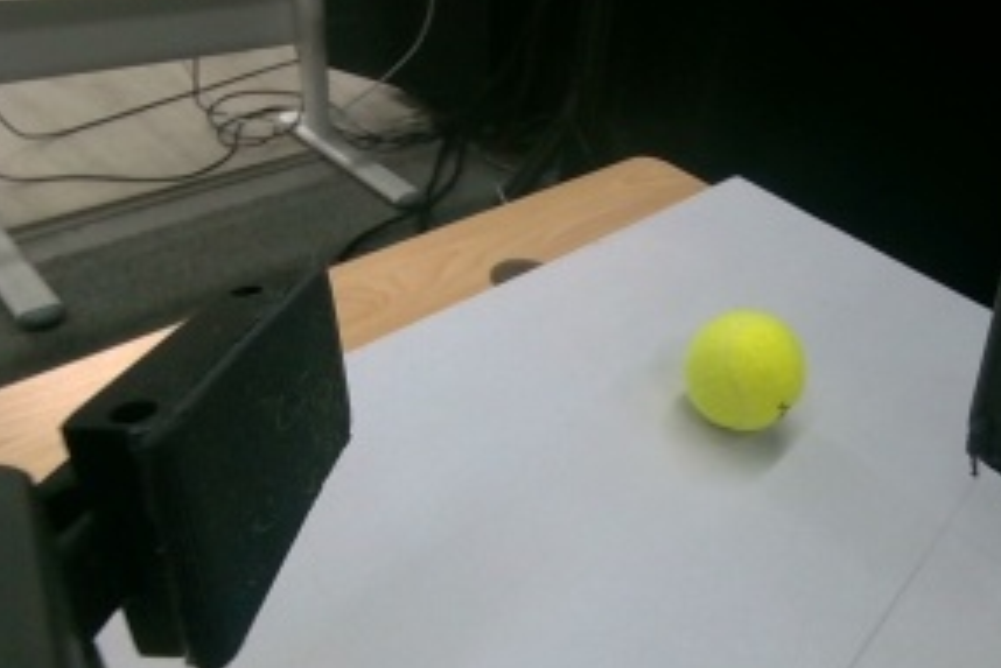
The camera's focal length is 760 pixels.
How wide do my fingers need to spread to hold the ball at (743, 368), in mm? My estimate is 65 mm.
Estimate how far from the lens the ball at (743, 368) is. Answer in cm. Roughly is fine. 39 cm from the camera.
